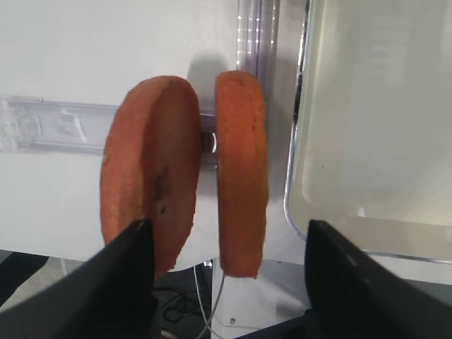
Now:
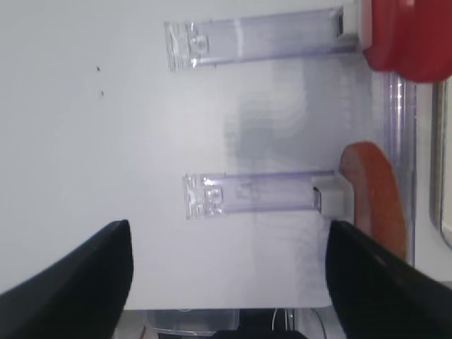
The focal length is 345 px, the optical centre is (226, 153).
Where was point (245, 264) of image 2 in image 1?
[78, 212]
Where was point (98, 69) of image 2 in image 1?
out of view
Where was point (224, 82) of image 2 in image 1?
out of view
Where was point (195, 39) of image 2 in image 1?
out of view
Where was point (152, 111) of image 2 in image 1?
out of view
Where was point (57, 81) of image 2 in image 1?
out of view
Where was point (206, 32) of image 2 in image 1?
out of view
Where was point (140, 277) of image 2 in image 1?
out of view
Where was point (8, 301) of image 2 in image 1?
on the gripper
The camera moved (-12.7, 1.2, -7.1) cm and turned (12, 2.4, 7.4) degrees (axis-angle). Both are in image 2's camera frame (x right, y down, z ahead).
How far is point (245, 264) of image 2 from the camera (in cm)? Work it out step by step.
Same point in image 1: (78, 212)
Lens distortion: small
Corrected for the turn = (78, 212) rotated by (-12, -2.4, -7.4) degrees = (64, 314)
Shift in x = 64 − 245 = -181 px
Pixels from centre = 64 − 226 = -162 px
Depth = (focal length × move right − pixels from centre × move ahead) / shift = (345 × (-12.7) − (-162) × (-7.1)) / (-181) = (-4381.5 − 1150.2) / (-181) = -5531.7 / (-181) = 30.6 cm
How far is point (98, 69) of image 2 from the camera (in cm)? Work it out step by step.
Same point in image 1: out of view, so can't triangulate
Estimated depth ≈ 29.2 cm
